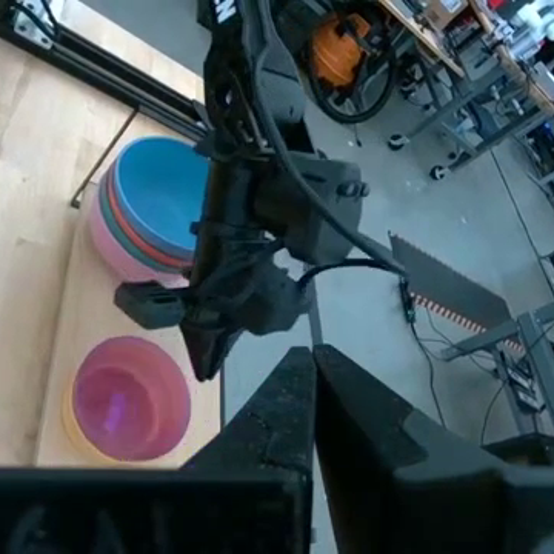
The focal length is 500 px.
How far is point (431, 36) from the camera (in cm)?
326.8
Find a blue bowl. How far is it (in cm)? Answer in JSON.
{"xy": [159, 170], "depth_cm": 56.2}
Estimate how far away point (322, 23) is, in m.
3.12
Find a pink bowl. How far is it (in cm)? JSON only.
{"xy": [131, 402], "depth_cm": 48.7}
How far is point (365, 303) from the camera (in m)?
2.56
